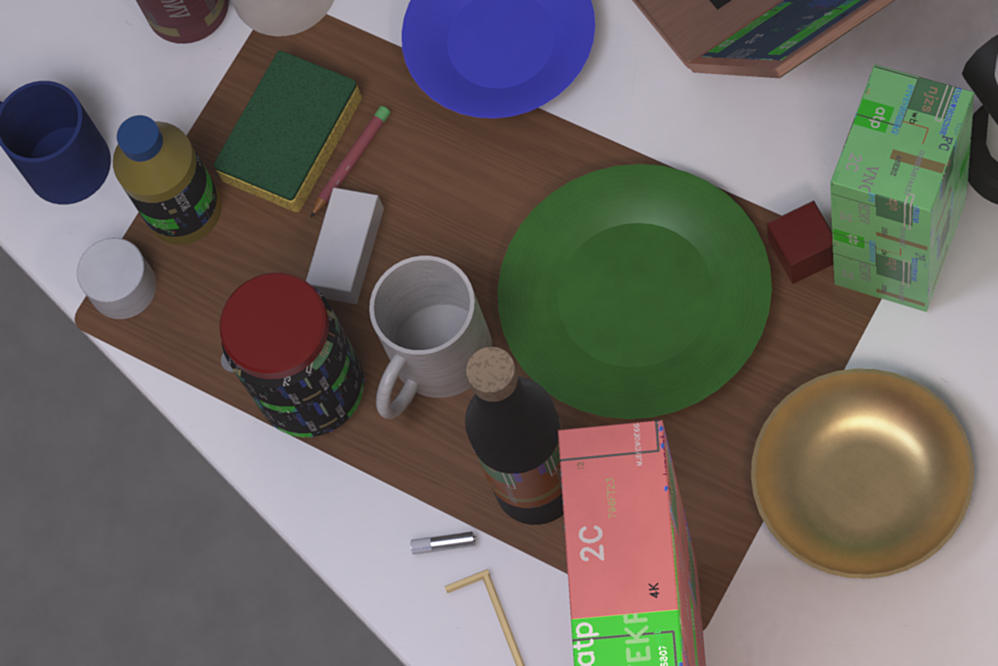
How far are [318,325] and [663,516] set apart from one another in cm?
35.7

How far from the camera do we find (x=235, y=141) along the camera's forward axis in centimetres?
189.5

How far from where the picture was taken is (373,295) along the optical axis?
176.9cm

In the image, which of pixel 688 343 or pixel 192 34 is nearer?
pixel 688 343

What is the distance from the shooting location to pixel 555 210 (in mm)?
1856

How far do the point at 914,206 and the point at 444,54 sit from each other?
1.425 ft

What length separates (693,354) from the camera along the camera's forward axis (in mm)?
1807

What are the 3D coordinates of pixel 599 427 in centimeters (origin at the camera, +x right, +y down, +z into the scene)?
(5.8, 5.5, 148.0)

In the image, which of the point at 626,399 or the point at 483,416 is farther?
the point at 626,399

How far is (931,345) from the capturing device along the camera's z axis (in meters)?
1.794

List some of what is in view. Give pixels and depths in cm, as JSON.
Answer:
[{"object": "bottle", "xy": [165, 180], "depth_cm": 181.4}, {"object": "box", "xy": [345, 245], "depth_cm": 185.5}]

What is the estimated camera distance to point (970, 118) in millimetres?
1692

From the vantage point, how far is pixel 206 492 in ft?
9.132

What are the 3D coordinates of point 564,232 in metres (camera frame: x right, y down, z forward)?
(0.047, -0.073, 1.852)

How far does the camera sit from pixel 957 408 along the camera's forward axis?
5.822 ft

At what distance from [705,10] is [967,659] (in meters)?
0.518

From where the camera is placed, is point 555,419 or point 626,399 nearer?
point 555,419

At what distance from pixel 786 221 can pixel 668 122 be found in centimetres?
13.5
